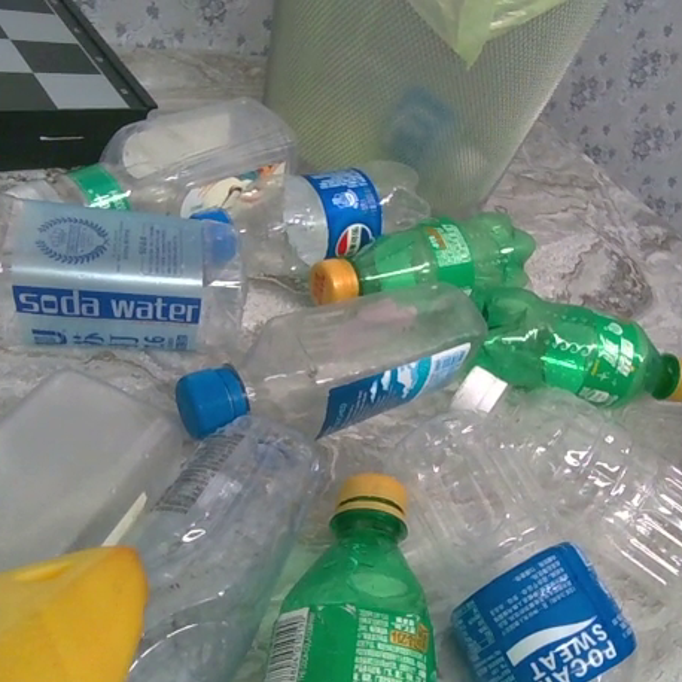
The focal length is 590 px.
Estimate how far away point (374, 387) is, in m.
0.28
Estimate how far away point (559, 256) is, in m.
0.52
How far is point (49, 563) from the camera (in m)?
0.08
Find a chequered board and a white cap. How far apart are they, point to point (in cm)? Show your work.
Chequered board: at (17, 55), depth ≈ 35.9 cm
White cap: at (480, 393), depth ≈ 30.6 cm
Difference across the image ≈ 35.0 cm
Depth difference = 35.9 − 30.6 = 5.3 cm
Straight-line distance = √(difference across the image² + depth difference²) = √(35.0² + 5.3²) = 35.4 cm
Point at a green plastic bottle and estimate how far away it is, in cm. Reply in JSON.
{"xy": [588, 353], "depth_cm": 35.0}
